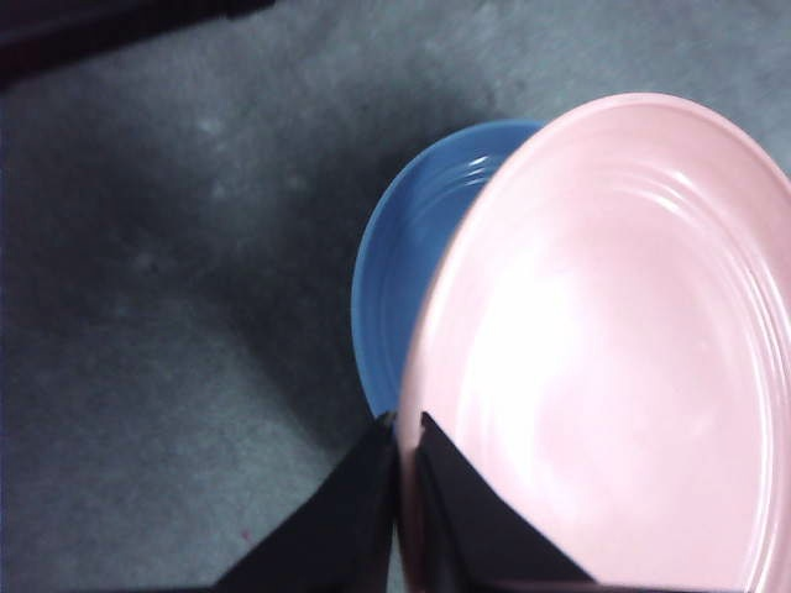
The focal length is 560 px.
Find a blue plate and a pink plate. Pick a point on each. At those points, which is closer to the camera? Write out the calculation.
Blue plate: at (415, 216), depth: about 25.6 cm
Pink plate: at (600, 355), depth: about 15.8 cm
Comparison: 15.8 < 25.6
Closer to the camera: pink plate
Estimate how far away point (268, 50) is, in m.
0.268
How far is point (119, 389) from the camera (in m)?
0.216
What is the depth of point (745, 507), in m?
0.192
